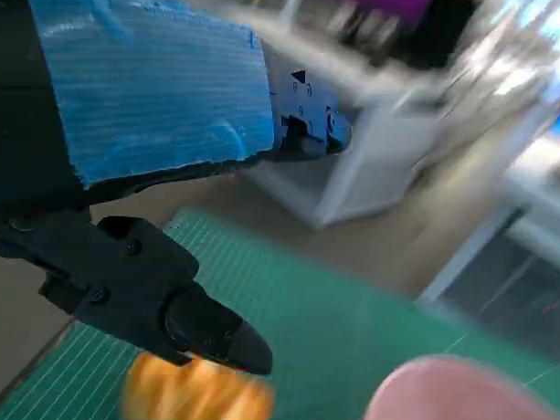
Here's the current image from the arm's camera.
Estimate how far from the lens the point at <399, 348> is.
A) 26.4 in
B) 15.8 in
B
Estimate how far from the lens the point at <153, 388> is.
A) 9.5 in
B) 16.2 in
A
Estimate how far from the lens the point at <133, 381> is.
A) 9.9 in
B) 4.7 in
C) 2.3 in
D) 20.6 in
A
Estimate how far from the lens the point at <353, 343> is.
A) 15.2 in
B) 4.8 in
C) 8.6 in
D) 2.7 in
A
